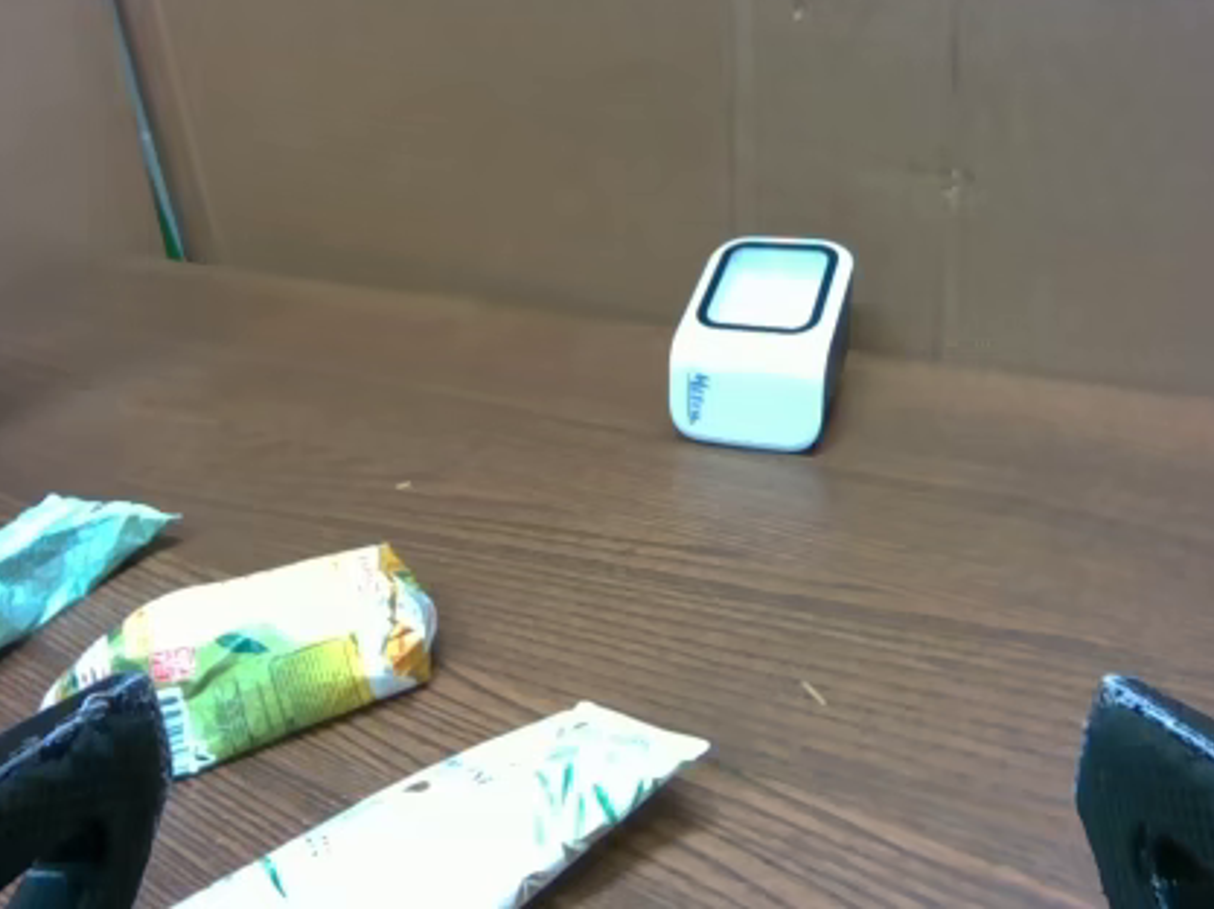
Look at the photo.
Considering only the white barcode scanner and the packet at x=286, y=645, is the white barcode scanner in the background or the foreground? the background
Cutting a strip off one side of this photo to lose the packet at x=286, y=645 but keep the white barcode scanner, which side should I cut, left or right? left
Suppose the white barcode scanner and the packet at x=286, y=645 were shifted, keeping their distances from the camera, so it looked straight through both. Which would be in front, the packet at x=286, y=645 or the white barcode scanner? the packet
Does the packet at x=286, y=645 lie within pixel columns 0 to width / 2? yes
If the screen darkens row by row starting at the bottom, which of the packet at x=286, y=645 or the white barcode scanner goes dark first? the packet
